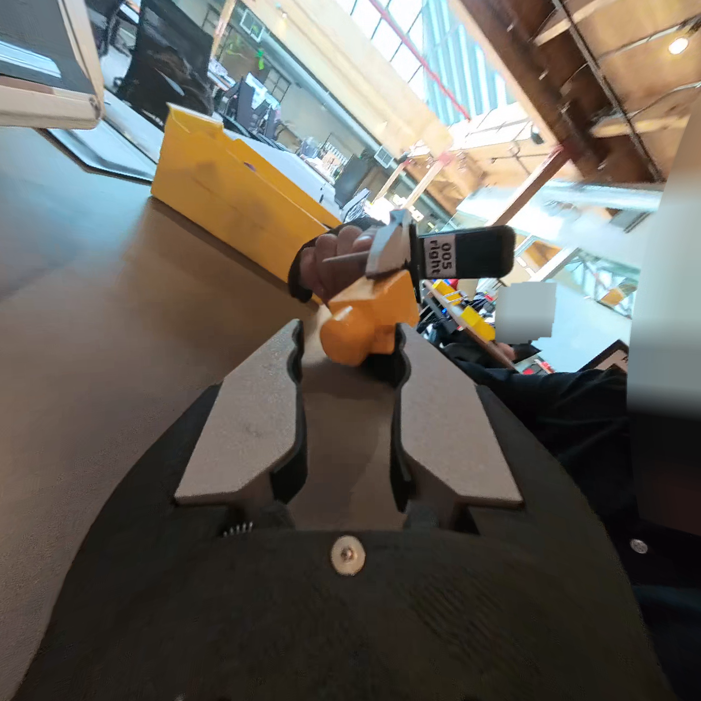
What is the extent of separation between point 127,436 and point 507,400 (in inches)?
19.25

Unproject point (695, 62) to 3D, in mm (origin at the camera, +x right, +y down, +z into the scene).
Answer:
(2934, -2450, 2500)

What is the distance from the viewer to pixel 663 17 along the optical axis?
94.36 inches

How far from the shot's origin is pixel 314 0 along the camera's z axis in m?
4.698

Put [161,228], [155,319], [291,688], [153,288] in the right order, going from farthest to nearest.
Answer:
[161,228] > [153,288] > [155,319] > [291,688]

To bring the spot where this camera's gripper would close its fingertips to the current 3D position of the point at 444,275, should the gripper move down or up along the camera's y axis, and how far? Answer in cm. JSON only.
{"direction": "up", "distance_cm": 5.9}

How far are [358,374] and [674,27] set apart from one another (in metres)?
4.234

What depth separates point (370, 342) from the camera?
14.5 centimetres

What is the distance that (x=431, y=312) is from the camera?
10.446ft

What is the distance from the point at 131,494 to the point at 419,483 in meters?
0.063

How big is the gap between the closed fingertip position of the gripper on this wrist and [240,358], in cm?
14.2

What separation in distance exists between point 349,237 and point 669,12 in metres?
4.189

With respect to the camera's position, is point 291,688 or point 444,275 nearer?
point 291,688

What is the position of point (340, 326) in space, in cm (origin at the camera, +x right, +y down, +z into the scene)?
(-0.5, -1.1, 13.8)

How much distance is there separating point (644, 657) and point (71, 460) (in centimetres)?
19.0

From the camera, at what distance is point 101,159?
339 mm

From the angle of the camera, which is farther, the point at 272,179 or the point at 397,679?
the point at 272,179

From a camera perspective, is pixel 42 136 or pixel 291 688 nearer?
pixel 291 688

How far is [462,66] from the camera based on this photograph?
4.700 meters

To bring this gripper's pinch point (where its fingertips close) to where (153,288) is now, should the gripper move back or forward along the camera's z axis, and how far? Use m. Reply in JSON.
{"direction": "forward", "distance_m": 0.096}

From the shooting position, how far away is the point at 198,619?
0.043 m

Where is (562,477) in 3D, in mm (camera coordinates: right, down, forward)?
(48, 29, 66)

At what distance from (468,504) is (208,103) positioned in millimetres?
2332

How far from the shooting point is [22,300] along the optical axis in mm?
169

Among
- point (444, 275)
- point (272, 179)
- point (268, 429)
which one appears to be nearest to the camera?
point (268, 429)

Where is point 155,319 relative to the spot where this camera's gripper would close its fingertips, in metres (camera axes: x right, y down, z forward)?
(-0.149, -0.009, 0.072)

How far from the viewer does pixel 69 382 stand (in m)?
0.154
